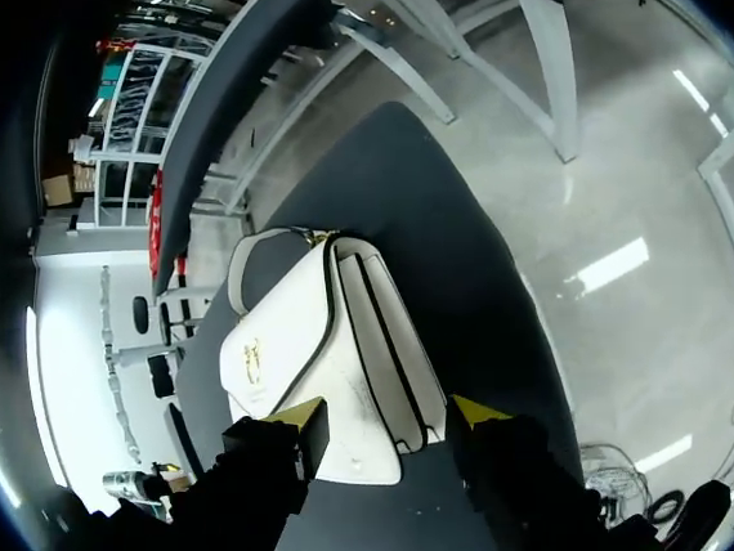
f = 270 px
The image puts the spot at (444, 225) at a depth of one hundred fifty-four millimetres.
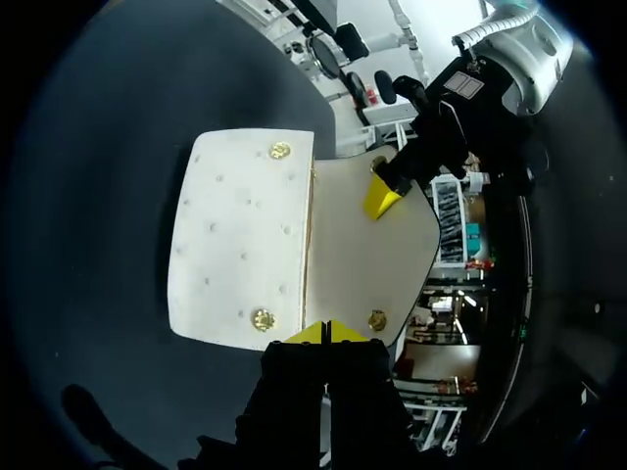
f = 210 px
The image puts the bag at pixel (240, 255) at a depth of one hundred sixty millimetres.
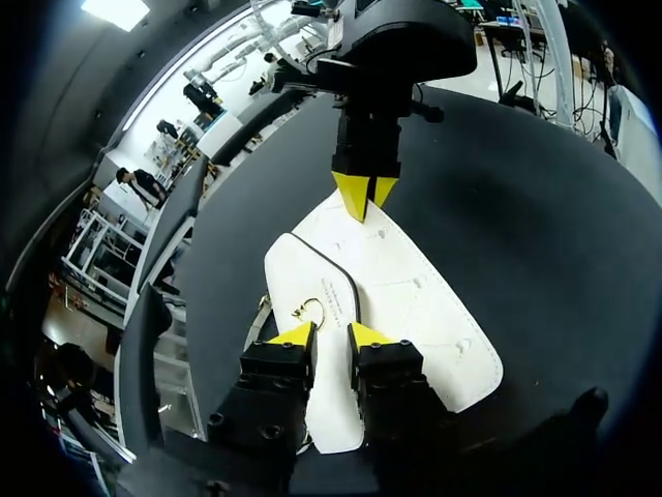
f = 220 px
The image puts the bag at pixel (424, 300) at a depth of one hundred twenty-one millimetres.
